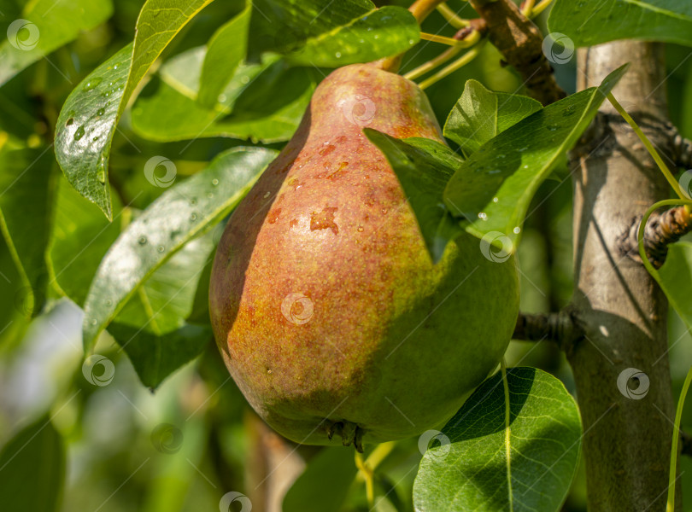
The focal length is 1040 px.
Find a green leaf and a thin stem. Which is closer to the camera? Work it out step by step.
Green leaf: pixel (168, 231), depth ≈ 29.2 cm
Thin stem: pixel (648, 146), depth ≈ 25.4 cm
Depths: 25.4 < 29.2
Closer: thin stem
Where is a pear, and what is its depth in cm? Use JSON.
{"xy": [353, 282], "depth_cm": 22.6}
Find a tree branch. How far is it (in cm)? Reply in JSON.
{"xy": [657, 234], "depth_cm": 27.1}
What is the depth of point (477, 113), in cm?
24.4
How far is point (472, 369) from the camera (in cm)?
23.7
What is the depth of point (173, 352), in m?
0.31
